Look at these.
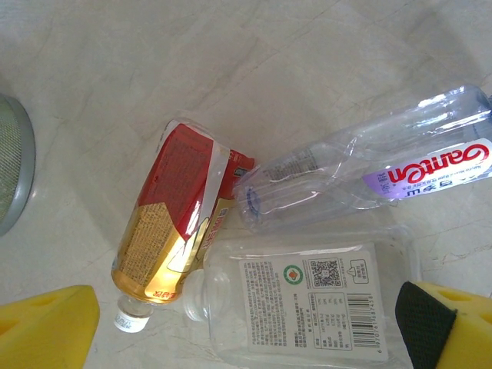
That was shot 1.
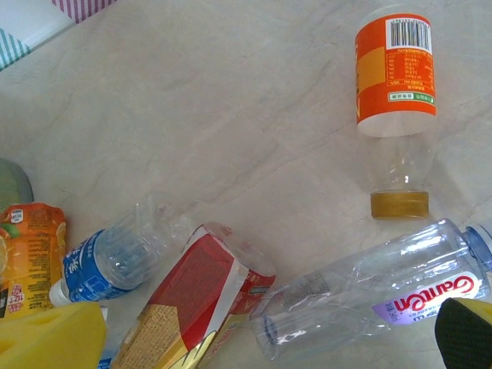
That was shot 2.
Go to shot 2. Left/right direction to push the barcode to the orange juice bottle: left.
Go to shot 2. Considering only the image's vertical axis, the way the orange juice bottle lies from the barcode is down.
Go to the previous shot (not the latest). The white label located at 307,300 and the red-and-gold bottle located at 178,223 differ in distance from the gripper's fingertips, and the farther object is the red-and-gold bottle.
